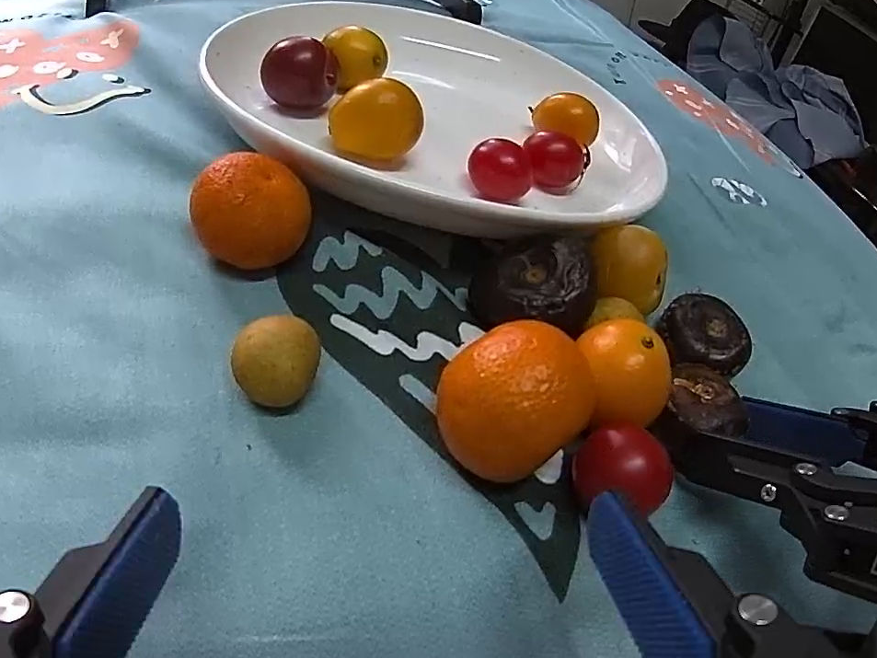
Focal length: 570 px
Which one is less deep in the scene, the white oval plate @ (476, 82) or the large orange @ (517, 394)? Answer in a sentence.
Answer: That's the large orange.
Give the 3D distance separating the large orange @ (517, 394) and the white oval plate @ (476, 82). Report lengths in cm. Answer in a sentence.
Answer: The distance is about 28.7 cm.
Would the large orange @ (517, 394) go between two walls 2 cm apart?
Answer: No.
